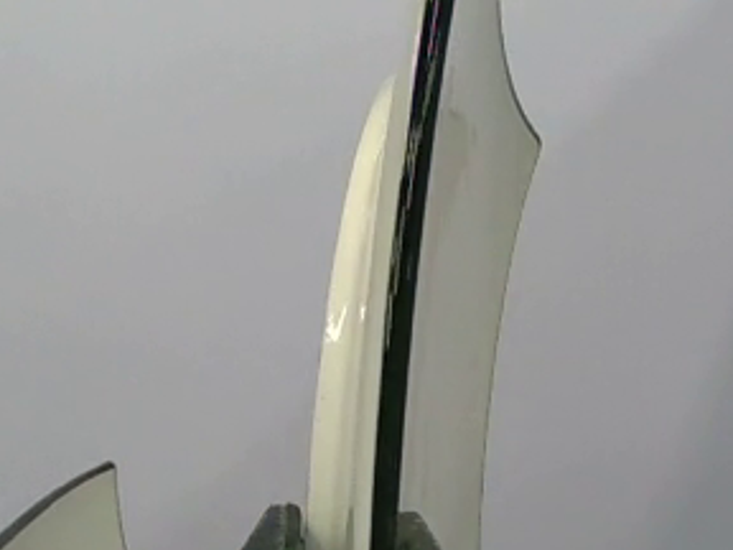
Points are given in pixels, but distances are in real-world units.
- Tell me how far it is between pixel 540,423 and pixel 647,85.
- 270 mm
- Where along the depth axis is pixel 540,423, counting from the camera?
- 769 mm
- What's the range from the camera to pixel 685,220?
- 778 mm
- Report the point-to-point distance between pixel 314,273 and pixel 685,220.
- 290 mm
